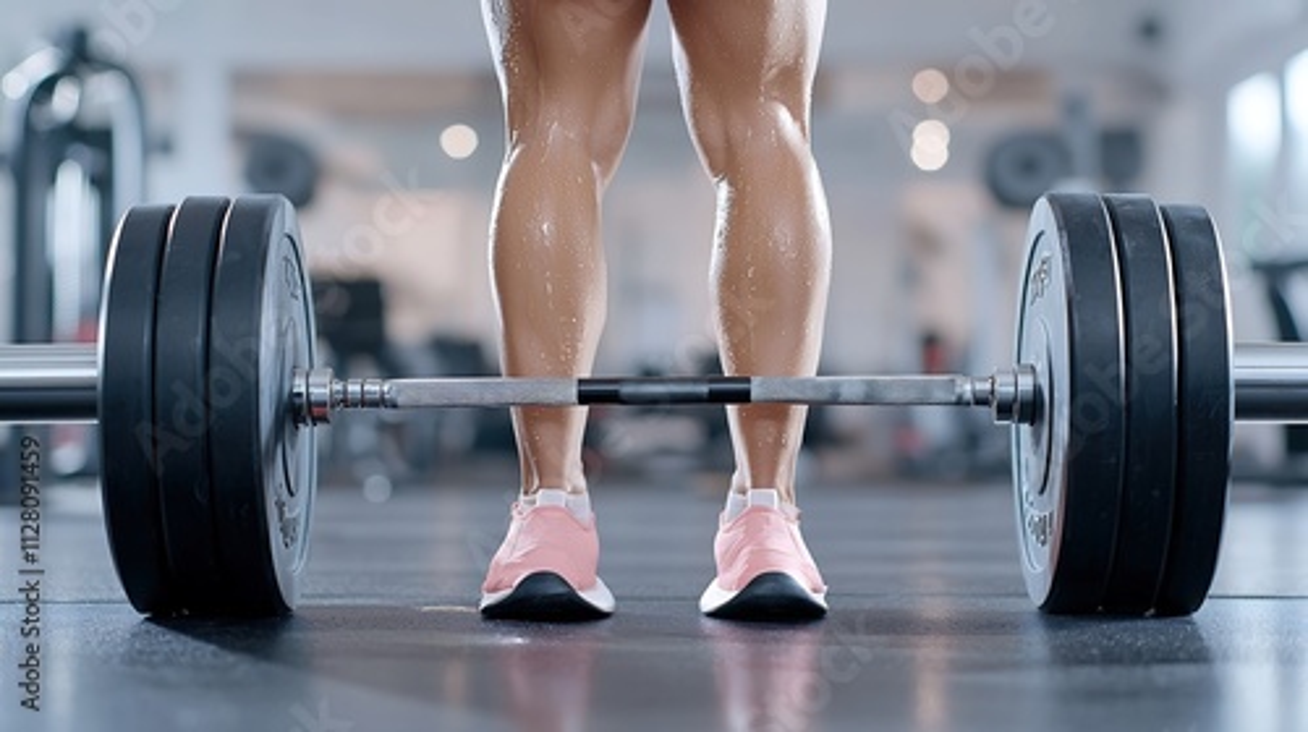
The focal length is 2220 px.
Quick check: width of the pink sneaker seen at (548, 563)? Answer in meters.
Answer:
0.109 meters
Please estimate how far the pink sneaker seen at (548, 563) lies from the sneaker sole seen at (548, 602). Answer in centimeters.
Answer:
3.8 centimeters
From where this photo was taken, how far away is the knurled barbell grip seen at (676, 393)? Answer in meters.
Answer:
2.014 meters
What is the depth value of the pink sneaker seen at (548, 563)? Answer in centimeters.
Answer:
201.2 centimeters
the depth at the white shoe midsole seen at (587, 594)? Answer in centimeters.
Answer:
202.6 centimeters
